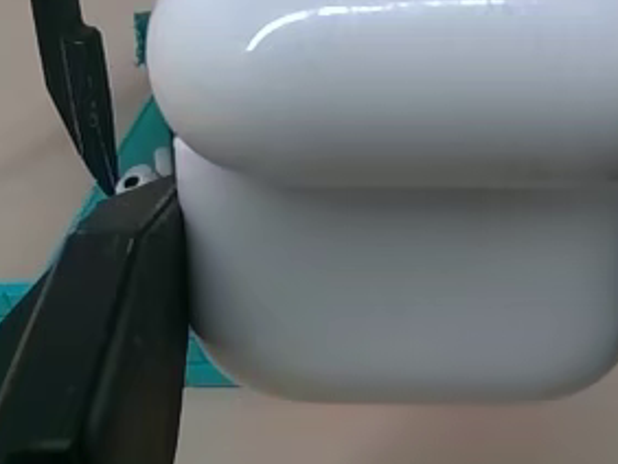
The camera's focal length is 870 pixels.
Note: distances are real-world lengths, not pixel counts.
**Question:** Straight-line distance, point <147, 154> to point <290, 215>? Reply in plain English.
**Answer:** They're about 201 mm apart.

**Question:** Judging from the image, how far is point <380, 233> from point <382, 169>? Reply in plain English.
**Answer:** Around 11 mm.

**Question:** distance camera point <540, 268>
Reply in plain English.
**Answer:** The camera is 86 mm from point <540, 268>.

